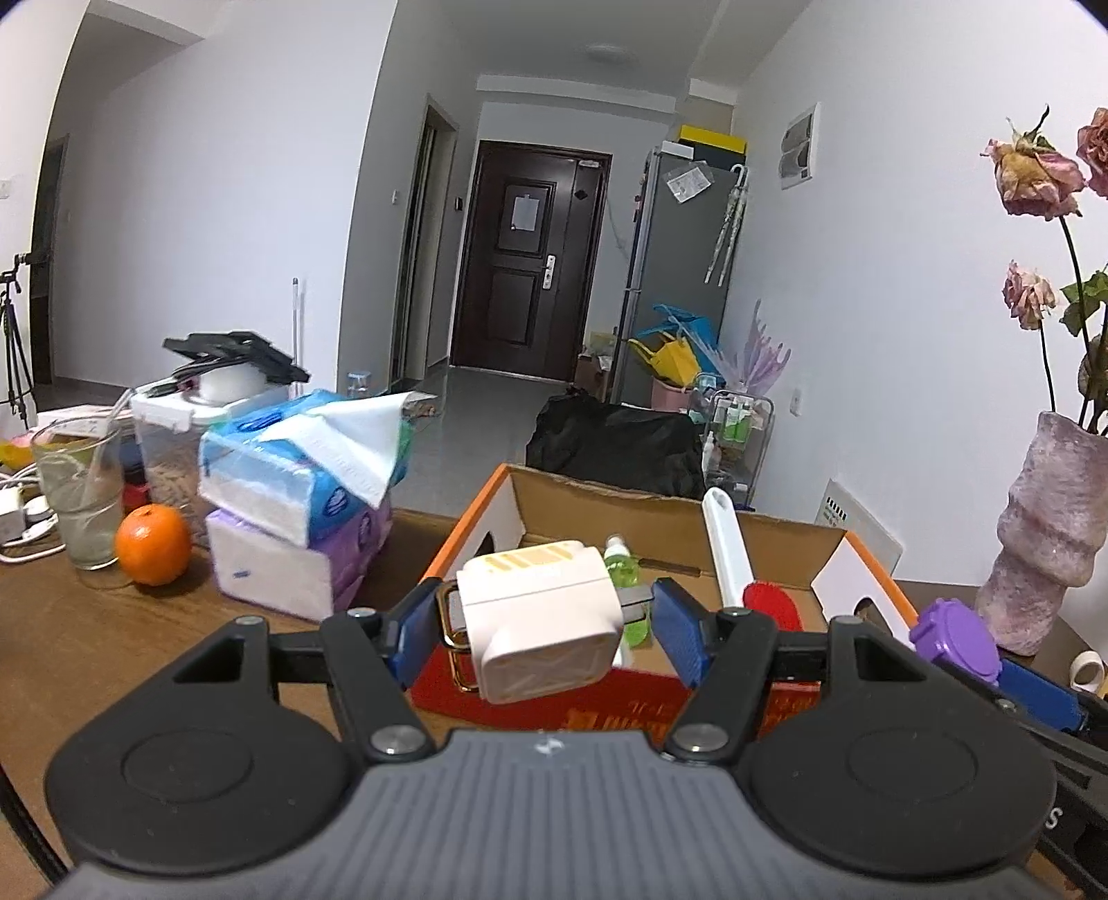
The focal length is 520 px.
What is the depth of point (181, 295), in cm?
232.5
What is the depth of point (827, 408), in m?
1.43
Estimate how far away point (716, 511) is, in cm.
40.7
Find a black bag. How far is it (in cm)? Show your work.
Location: (582, 439)
Endpoints: (536, 426), (701, 462)
Span in the image = sqrt((701 - 536)**2 + (462 - 426)**2) = 169 px
True span ~ 47.8 cm
Distance = focal length * true span / span in the image = 520 * 47.8 / 169 = 147.1 cm
